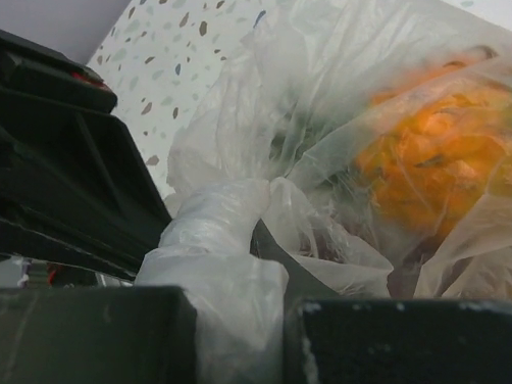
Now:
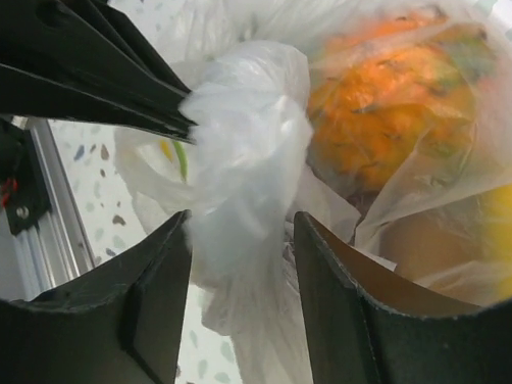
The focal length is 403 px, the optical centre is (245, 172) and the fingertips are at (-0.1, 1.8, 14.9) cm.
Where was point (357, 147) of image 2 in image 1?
[423, 202]
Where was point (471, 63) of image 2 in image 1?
out of view
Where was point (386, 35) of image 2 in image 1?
[435, 80]
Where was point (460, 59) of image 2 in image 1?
out of view
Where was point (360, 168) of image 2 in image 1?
[427, 222]
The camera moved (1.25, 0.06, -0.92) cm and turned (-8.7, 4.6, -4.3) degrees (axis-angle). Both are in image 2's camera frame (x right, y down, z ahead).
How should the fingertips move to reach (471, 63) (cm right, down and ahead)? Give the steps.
In image 1: out of view, so can't triangulate
Estimated depth ~ 18.0 cm
Right of the camera = (x - centre x) * depth / focal length = (471 - 245) * 18.0 / 403 = 10.1 cm
Down from the camera = (y - centre y) * depth / focal length = (63 - 172) * 18.0 / 403 = -4.9 cm
Offset = (right, down, depth) - fingertips = (10.1, -4.9, 18.0) - (-0.1, 1.8, 14.9) = (10.2, -6.7, 3.1) cm
Between the fingers? no
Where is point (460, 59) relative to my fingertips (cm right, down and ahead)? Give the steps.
In image 1: out of view, so can't triangulate
Estimated depth ~ 18.1 cm
Right of the camera = (x - centre x) * depth / focal length = (460 - 245) * 18.1 / 403 = 9.7 cm
Down from the camera = (y - centre y) * depth / focal length = (59 - 172) * 18.1 / 403 = -5.1 cm
Offset = (right, down, depth) - fingertips = (9.7, -5.1, 18.1) - (-0.1, 1.8, 14.9) = (9.8, -6.9, 3.2) cm
Between the fingers? no
